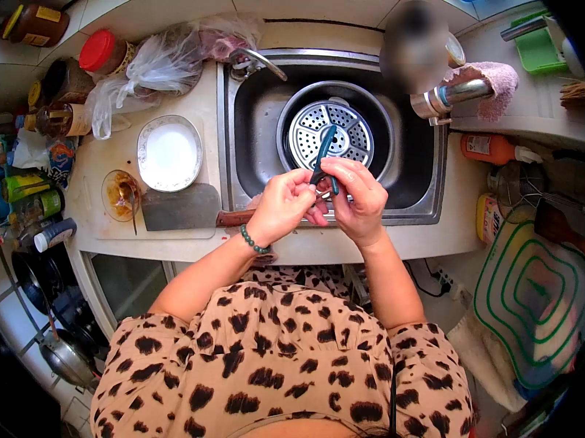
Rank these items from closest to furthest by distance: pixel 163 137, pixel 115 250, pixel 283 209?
pixel 283 209 → pixel 163 137 → pixel 115 250

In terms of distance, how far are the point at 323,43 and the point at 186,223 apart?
1.656 feet

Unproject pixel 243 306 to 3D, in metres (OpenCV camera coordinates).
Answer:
(-0.059, 0.111, 0.264)

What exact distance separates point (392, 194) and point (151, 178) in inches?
24.64

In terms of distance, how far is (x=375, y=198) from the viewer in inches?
10.18

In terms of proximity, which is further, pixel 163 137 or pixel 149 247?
pixel 149 247

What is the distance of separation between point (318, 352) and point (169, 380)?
0.163m

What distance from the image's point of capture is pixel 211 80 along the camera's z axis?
1.255ft

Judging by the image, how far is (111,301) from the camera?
703 mm

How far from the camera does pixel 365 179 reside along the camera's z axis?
0.265m

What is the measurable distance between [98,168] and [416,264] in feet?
4.586

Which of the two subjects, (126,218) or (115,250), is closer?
(126,218)

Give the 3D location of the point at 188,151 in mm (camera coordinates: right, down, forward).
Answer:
(-210, -138, 410)

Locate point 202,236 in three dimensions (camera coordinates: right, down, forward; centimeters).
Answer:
(-20.8, 4.3, 49.1)

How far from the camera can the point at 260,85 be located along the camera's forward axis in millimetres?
527

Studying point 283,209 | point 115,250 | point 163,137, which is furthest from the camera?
point 115,250

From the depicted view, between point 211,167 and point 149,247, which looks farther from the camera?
point 149,247

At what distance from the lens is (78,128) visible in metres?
0.328

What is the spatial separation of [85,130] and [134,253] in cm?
36.5

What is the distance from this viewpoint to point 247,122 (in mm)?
541

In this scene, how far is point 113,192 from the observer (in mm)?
419

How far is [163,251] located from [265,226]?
14.89 inches

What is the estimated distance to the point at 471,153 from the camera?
0.414 meters
